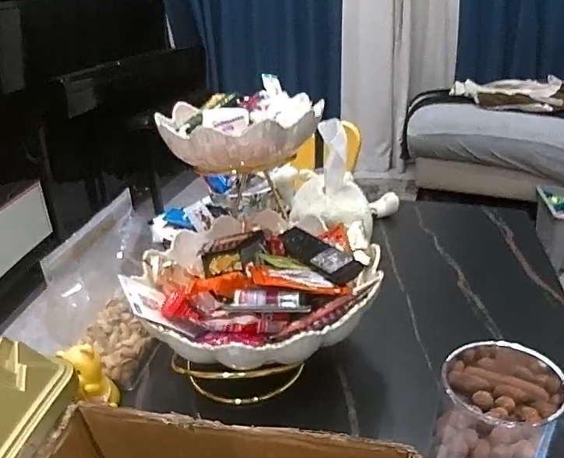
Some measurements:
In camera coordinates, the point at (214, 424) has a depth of 27 centimetres.
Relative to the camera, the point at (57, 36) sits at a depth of 179 centimetres.
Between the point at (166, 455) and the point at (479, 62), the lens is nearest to the point at (166, 455).
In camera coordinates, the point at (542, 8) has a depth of 209 centimetres.
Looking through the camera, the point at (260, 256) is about 54 centimetres away.
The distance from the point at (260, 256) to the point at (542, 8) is 239 centimetres.
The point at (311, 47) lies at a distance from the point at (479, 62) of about 86 centimetres.
